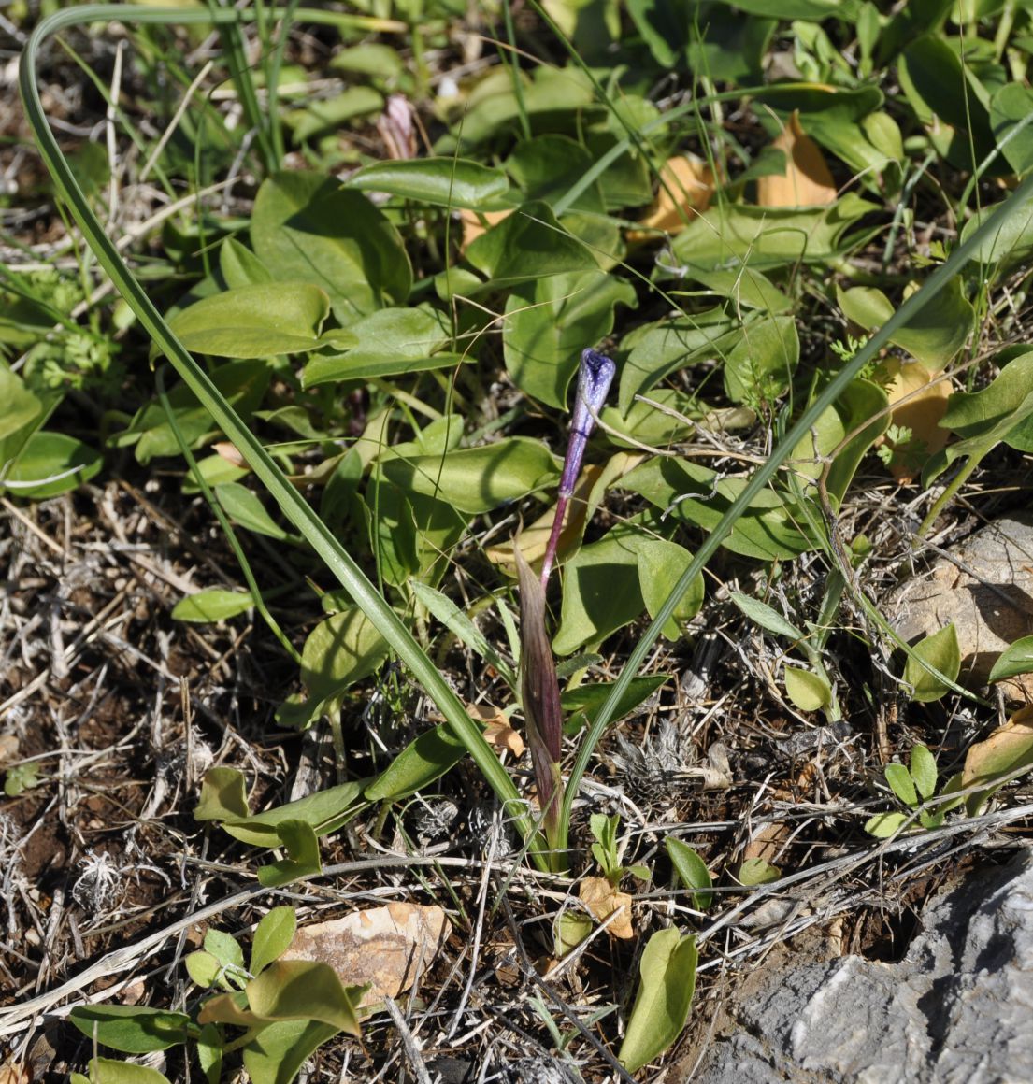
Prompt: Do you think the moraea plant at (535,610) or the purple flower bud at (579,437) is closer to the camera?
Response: The moraea plant.

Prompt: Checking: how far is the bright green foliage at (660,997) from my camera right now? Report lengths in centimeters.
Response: 41.8 centimeters.

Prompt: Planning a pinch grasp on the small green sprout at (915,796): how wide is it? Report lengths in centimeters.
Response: 2.5 centimeters.

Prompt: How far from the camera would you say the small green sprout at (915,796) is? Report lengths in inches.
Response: 17.0 inches.

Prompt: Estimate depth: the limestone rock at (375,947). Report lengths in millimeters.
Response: 449 millimeters.

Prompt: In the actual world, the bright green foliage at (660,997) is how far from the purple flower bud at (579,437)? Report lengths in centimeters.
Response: 16.0 centimeters.

